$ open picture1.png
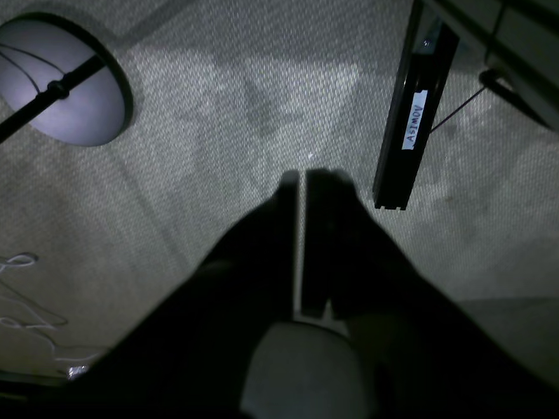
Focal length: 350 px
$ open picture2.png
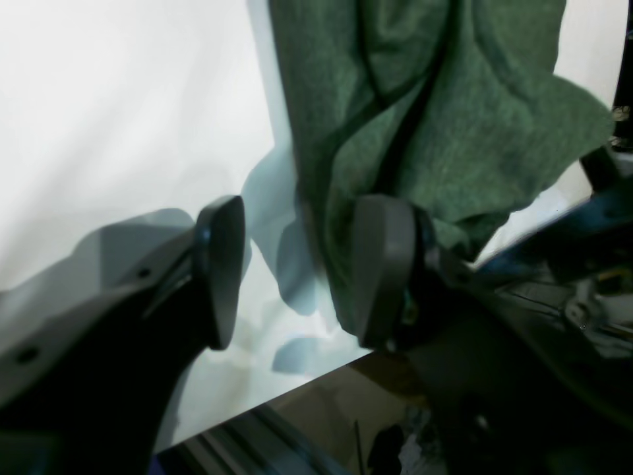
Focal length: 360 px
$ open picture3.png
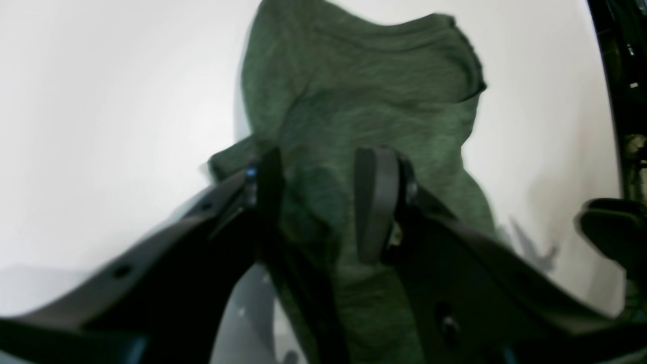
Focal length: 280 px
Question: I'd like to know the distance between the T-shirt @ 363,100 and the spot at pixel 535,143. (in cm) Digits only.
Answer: 28.4

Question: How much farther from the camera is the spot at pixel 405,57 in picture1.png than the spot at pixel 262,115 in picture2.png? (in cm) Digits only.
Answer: 37.0

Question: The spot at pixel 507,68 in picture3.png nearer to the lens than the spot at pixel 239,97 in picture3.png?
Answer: no

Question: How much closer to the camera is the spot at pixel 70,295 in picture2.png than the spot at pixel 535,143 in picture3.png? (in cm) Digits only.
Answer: 22.2

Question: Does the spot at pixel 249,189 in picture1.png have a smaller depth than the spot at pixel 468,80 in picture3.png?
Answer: no

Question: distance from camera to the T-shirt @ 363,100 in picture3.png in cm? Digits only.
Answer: 17.6

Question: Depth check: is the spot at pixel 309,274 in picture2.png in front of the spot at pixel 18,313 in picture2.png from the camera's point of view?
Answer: no

